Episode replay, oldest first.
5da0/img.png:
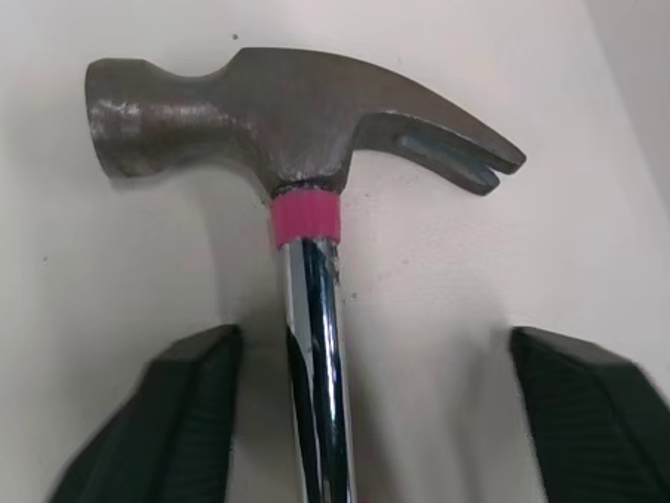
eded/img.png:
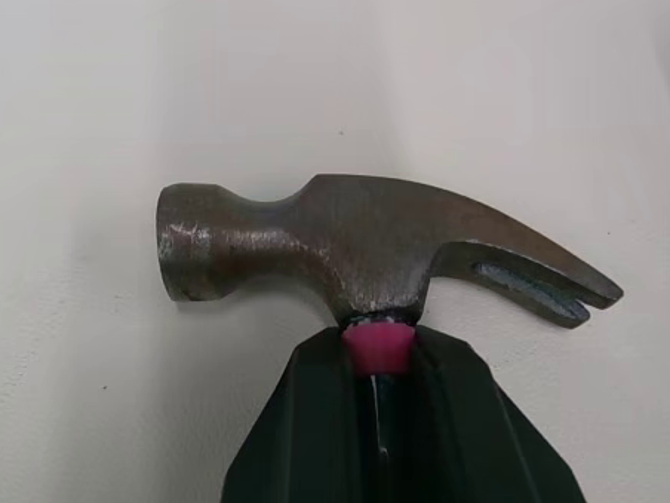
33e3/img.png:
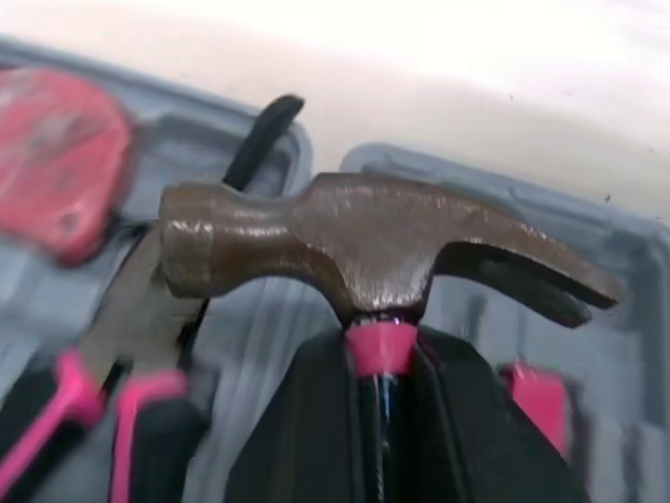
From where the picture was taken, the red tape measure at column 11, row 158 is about 17.3 centimetres away.
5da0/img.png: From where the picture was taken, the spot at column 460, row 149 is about 10.6 centimetres away.
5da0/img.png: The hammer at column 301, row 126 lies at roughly 9.7 centimetres from the camera.
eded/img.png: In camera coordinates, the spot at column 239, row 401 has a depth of 9.7 centimetres.
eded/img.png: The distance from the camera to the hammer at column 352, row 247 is 9.5 centimetres.
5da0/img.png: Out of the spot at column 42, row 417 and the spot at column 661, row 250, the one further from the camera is the spot at column 661, row 250.
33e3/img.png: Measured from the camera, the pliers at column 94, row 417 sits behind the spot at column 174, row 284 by 4.6 centimetres.
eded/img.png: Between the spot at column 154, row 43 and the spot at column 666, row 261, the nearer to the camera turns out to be the spot at column 666, row 261.
